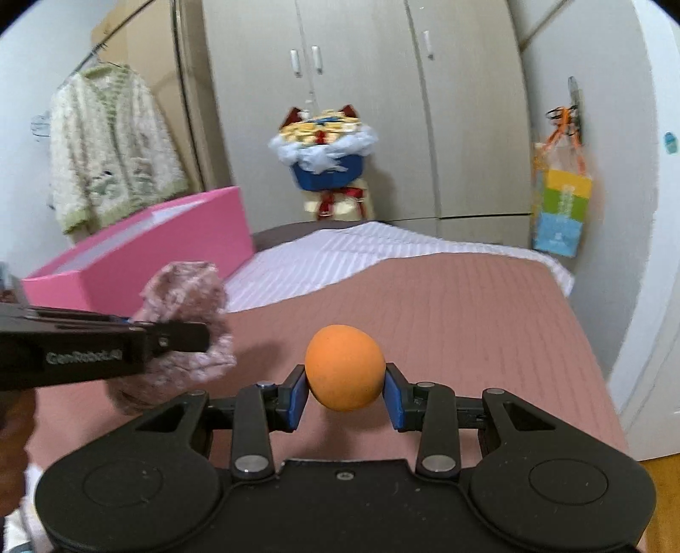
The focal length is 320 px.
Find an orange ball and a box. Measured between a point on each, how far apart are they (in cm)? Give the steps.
Orange ball: at (343, 360), depth: about 12.3 cm
Box: at (102, 275), depth: about 21.6 cm
Difference in the image plane: about 21.3 cm
Depth difference = 21.6 - 12.3 = 9.3 cm
Total distance = sqrt(difference in the image plane^2 + depth difference^2) = sqrt(21.3^2 + 9.3^2) = 23.2 cm
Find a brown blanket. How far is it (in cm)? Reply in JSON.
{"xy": [471, 323], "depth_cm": 24.7}
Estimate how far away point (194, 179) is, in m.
1.175
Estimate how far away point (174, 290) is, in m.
0.159
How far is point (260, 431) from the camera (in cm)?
7.0
